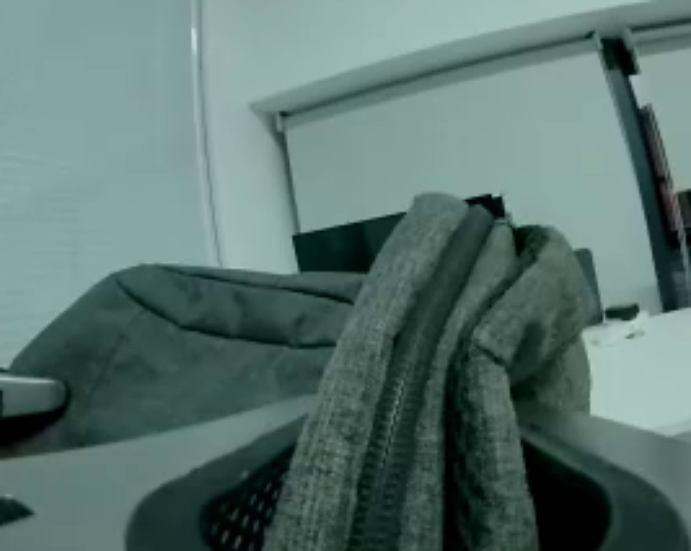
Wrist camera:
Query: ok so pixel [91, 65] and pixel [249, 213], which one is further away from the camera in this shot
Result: pixel [249, 213]
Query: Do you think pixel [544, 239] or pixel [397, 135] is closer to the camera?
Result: pixel [544, 239]
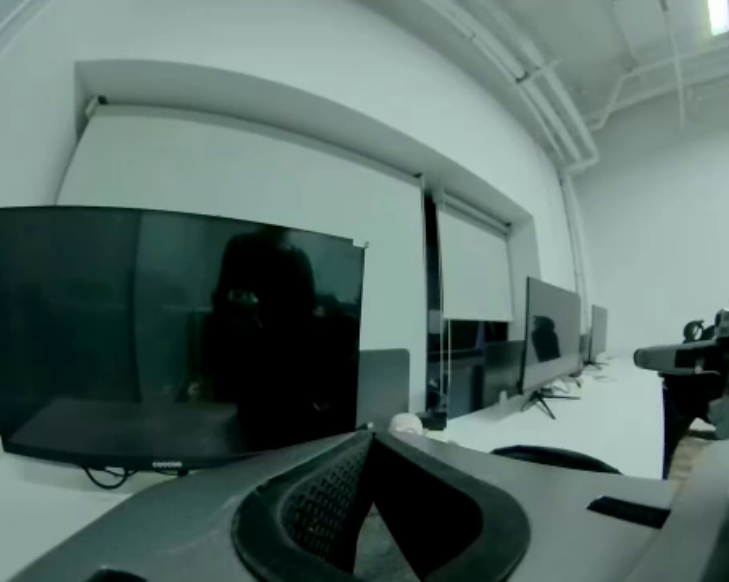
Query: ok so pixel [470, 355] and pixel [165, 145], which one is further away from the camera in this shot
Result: pixel [470, 355]
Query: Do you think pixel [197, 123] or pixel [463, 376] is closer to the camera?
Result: pixel [197, 123]
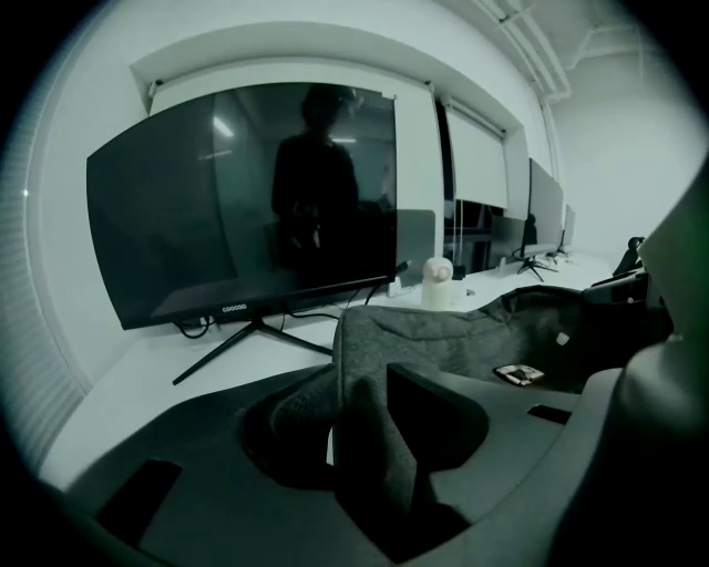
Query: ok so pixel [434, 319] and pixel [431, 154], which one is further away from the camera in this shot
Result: pixel [431, 154]
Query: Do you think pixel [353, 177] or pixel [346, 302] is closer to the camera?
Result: pixel [353, 177]
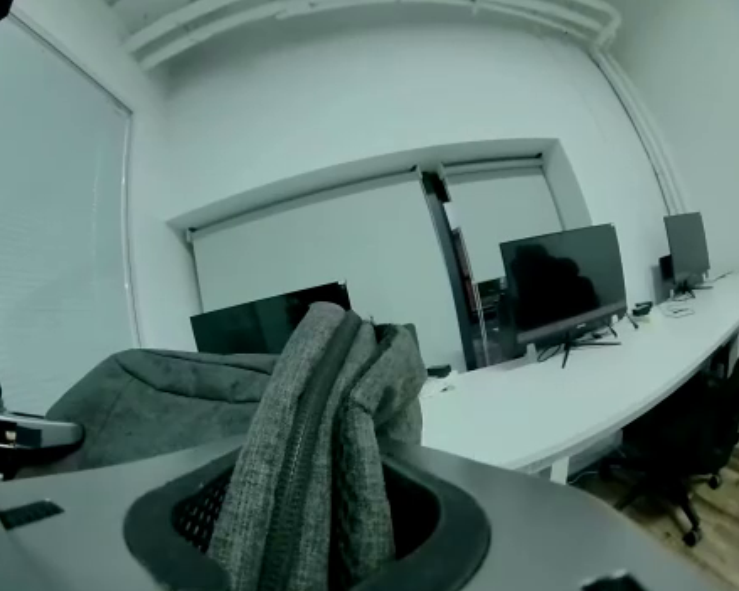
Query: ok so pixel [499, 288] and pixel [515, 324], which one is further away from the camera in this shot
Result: pixel [499, 288]
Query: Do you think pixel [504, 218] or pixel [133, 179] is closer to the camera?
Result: pixel [133, 179]
